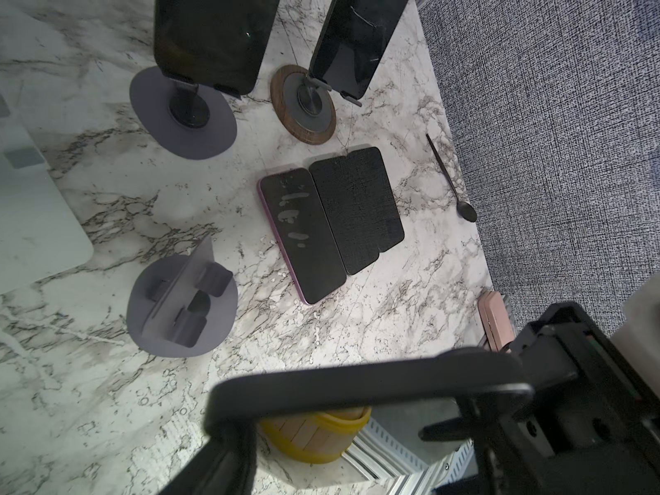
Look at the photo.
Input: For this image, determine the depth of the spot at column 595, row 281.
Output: 54.7 cm.
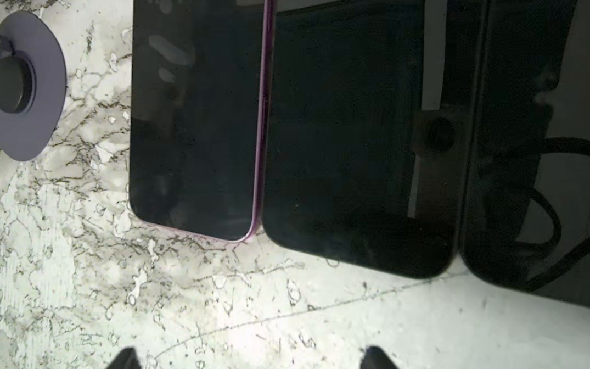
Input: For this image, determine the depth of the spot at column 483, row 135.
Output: 12.4 cm.
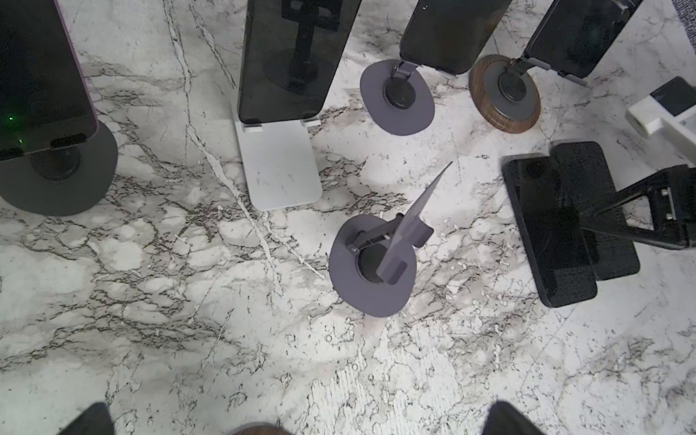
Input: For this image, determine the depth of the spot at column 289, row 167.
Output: 33.2 cm.
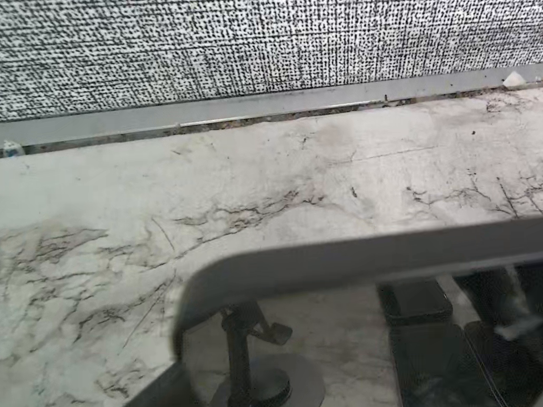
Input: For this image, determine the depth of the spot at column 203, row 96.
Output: 32.3 cm.
